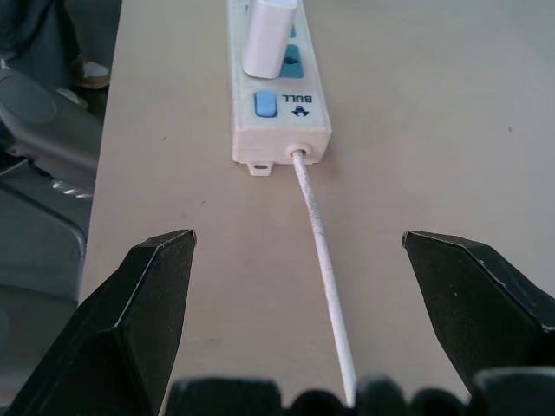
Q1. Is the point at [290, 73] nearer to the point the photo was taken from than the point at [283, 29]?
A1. no

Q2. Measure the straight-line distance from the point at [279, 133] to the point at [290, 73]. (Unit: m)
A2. 0.048

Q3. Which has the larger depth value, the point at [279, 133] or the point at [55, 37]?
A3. point at [55, 37]

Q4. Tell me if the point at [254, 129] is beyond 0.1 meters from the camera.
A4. yes

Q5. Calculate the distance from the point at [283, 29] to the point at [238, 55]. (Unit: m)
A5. 0.045

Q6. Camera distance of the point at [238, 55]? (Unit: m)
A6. 0.221

